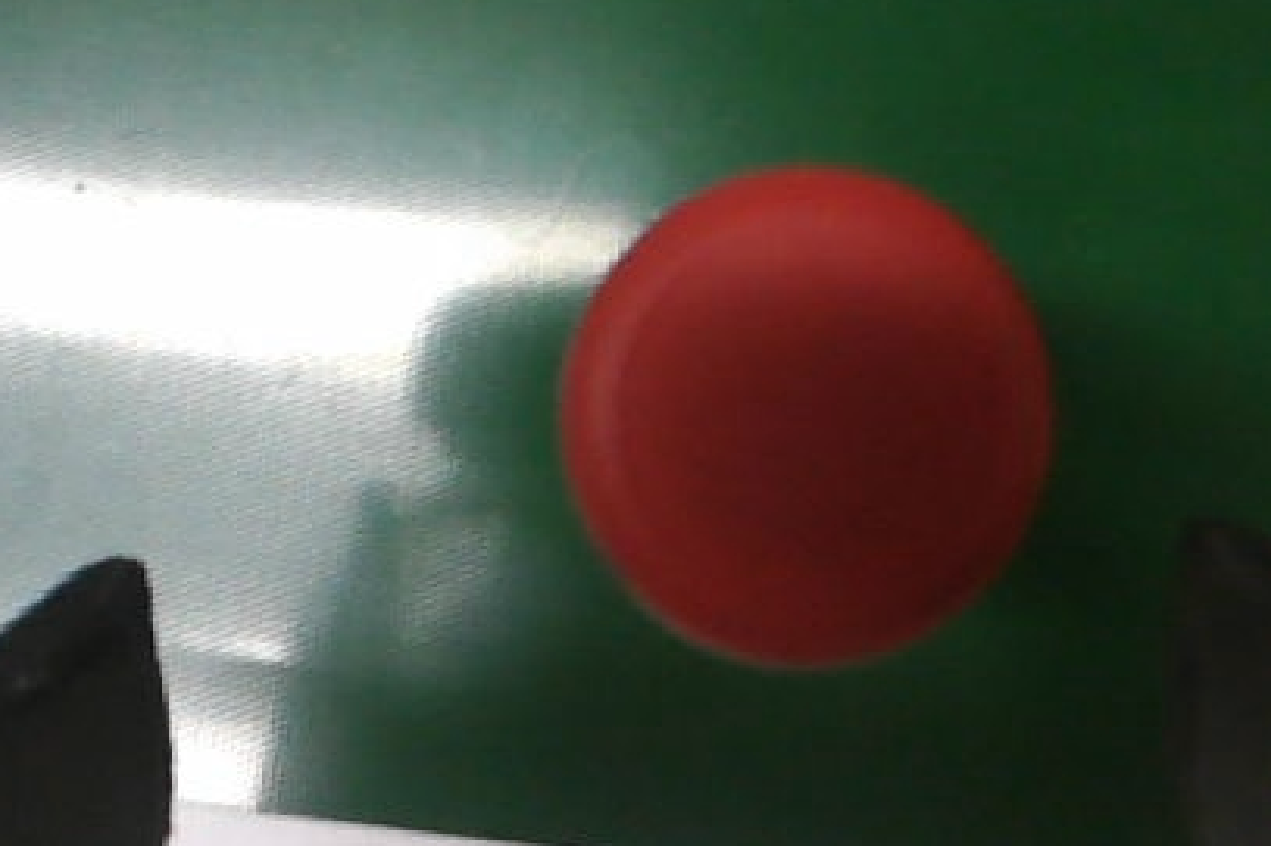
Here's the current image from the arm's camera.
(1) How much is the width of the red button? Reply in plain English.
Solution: The red button: about 4 centimeters.
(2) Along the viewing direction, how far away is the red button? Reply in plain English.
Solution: Roughly 13 centimeters from the viewpoint.
